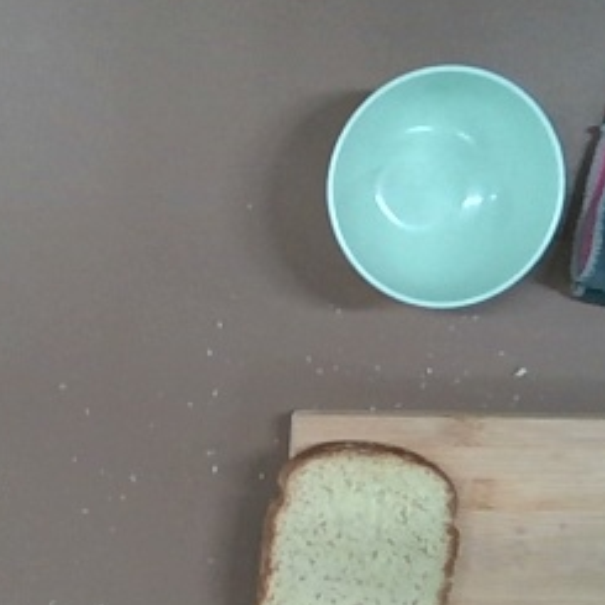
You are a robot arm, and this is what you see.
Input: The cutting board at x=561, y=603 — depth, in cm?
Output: Depth: 56.1 centimeters.
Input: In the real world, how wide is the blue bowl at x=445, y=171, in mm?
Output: About 117 millimeters, judging by the image.
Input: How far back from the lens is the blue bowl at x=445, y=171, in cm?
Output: I'd say 51.4 centimeters.
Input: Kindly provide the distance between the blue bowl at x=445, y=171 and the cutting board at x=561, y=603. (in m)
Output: About 0.262 meters, straight-line.
